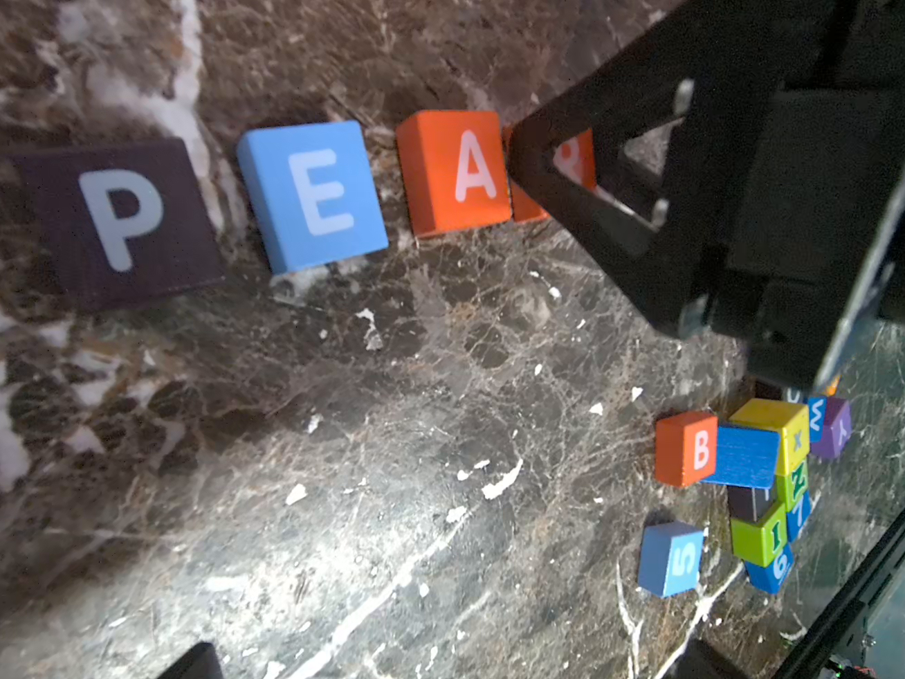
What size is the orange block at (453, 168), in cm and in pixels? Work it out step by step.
Real size: about 3.2 cm
Opposite edges: (403, 177), (503, 160)
Apparent size = sqrt((503 - 403)^2 + (177 - 160)^2) = 101 px
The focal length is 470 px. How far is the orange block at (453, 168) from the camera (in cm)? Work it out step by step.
Distance = focal length * real size / apparent size = 470 * 3.2 / 101 = 14.9 cm
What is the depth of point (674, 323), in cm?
10.6
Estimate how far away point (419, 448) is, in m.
0.158
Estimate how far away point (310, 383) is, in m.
0.135
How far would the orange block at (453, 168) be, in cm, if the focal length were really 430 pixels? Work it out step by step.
Distance = focal length * real size / apparent size = 430 * 3.2 / 101 = 13.6 cm
